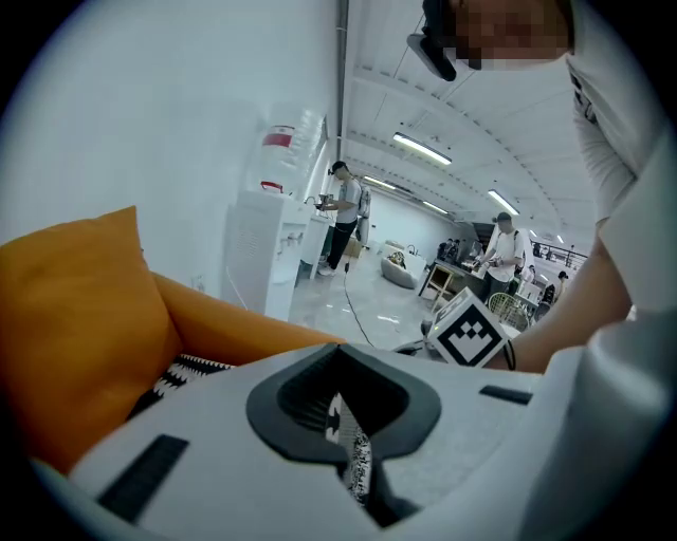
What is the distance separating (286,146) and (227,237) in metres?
0.50

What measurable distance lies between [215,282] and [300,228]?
525 millimetres

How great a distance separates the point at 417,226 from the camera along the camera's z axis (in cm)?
411.8

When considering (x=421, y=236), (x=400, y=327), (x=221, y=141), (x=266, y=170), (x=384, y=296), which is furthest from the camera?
(x=421, y=236)

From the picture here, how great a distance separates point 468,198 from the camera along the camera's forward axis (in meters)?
3.35

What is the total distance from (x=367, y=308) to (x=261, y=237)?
4.665ft

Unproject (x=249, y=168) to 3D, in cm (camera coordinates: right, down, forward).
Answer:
(-44.5, -49.4, 65.2)

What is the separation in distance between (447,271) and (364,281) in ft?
4.05

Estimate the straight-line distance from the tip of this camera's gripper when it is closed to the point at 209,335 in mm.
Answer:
417

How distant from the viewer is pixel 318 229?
183.5 cm

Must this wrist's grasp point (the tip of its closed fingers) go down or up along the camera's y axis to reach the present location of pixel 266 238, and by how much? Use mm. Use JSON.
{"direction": "up", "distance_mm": 177}

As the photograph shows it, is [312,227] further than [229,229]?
Yes

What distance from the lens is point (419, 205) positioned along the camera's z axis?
13.111 feet

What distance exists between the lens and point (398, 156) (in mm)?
2781

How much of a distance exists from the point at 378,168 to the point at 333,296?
3792mm

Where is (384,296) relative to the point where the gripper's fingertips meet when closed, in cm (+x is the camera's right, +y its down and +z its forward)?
(63.2, 34.8, 207.8)

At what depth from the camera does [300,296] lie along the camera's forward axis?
153.2 centimetres

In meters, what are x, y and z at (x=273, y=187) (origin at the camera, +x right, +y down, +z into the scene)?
(-0.307, -0.377, 0.668)

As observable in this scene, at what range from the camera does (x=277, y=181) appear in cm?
66.7

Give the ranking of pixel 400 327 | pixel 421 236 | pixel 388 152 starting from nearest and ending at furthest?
pixel 400 327 → pixel 388 152 → pixel 421 236

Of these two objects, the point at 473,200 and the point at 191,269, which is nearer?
the point at 191,269

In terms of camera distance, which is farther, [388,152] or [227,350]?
[388,152]

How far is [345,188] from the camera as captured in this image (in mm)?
1952

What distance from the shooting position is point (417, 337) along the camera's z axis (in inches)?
57.29

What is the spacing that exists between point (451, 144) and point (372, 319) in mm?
3023

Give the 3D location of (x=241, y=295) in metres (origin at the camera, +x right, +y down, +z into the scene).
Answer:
(-0.476, 0.134, 0.703)

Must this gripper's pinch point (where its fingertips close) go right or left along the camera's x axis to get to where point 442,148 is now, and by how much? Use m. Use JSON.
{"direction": "right", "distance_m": 1.820}
